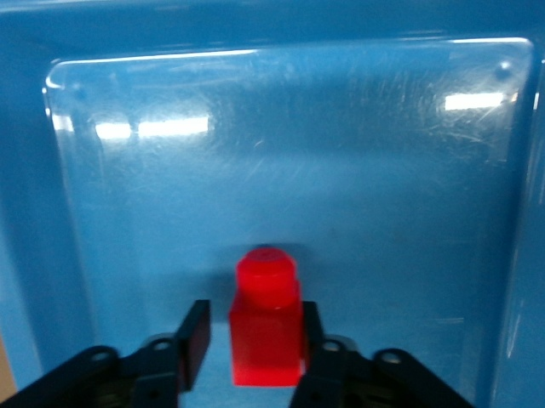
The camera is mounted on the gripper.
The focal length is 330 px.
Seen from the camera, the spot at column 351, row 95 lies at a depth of 141 millimeters.
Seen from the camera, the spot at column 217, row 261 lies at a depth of 164 millimeters.
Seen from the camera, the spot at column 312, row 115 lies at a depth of 144 millimeters.
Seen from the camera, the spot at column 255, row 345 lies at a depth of 140 millimeters.
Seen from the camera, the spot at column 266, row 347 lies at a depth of 140 millimeters.
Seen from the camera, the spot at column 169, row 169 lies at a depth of 152 millimeters.
